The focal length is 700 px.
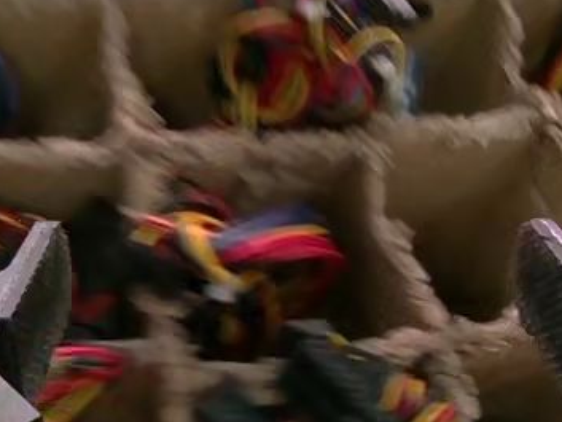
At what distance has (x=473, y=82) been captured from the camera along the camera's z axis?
34.4 centimetres

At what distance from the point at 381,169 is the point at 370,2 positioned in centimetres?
6.6

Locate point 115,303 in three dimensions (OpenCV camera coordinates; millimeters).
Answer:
(-56, 31, 231)

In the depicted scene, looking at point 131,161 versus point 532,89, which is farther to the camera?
point 532,89

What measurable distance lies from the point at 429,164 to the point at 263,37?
0.087 metres

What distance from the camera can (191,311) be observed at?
22.1 cm

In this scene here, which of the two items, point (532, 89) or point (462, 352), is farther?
point (532, 89)

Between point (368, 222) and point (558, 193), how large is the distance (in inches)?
3.64

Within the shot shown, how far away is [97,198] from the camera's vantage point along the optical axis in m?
0.249

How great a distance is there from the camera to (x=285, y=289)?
0.239 meters

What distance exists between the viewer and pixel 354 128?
0.282 meters

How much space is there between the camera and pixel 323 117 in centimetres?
28.3

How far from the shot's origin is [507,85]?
12.76 inches

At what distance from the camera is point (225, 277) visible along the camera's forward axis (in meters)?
0.213

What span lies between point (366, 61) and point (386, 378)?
126 millimetres

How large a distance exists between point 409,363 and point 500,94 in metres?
0.154

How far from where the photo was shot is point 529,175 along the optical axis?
1.030 feet

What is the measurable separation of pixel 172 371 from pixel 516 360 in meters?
0.126

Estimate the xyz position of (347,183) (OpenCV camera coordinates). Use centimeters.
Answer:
(2.6, -1.1, 27.8)

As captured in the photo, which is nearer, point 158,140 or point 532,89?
point 158,140

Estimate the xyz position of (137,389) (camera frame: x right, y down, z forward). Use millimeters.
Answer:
(-45, 55, 214)
